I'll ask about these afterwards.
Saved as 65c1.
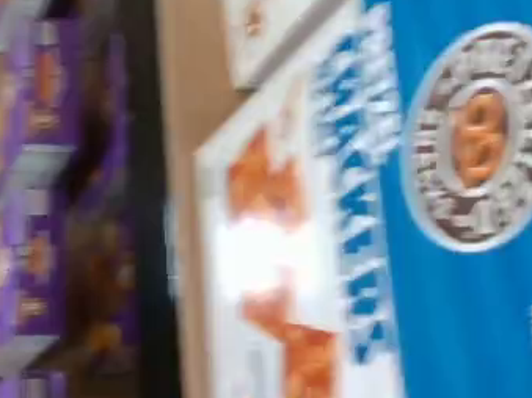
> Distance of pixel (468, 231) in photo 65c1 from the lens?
9.3 in
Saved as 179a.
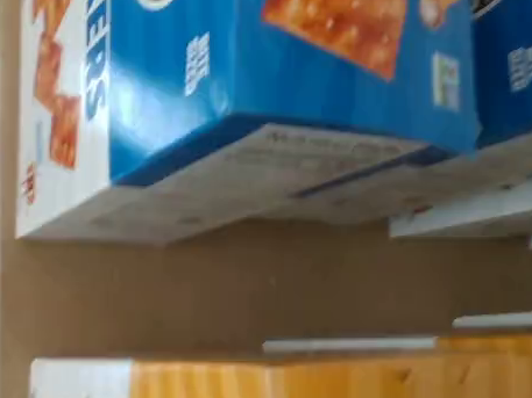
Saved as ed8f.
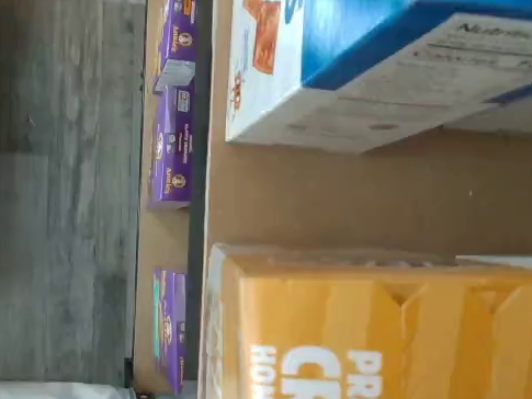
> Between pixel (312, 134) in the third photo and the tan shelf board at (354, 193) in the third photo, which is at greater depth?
the tan shelf board at (354, 193) in the third photo
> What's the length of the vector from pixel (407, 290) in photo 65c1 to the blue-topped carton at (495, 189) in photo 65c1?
1.6 in
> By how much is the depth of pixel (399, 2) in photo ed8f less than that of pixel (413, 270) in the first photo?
4.4 in
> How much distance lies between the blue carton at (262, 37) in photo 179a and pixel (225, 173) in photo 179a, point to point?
2.2 in
